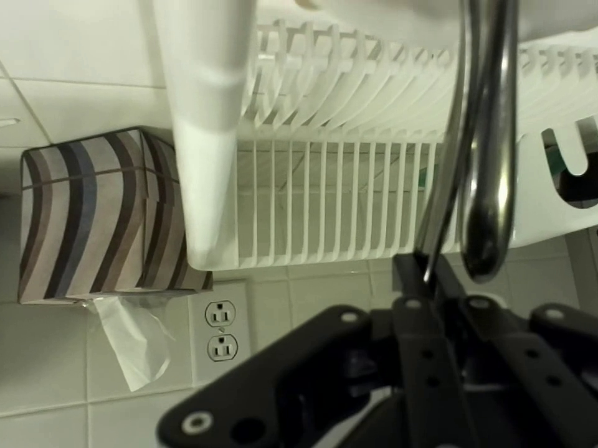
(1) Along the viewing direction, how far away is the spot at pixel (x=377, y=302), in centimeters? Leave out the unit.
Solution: 60.2
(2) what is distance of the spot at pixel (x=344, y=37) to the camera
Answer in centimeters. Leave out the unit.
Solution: 26.6
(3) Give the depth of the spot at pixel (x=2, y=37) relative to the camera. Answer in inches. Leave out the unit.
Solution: 10.6
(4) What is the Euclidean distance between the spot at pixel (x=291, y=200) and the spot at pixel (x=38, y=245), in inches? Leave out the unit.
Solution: 8.1
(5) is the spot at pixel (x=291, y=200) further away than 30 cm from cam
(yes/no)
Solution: yes
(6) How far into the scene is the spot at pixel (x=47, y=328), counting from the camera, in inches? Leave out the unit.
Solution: 20.0
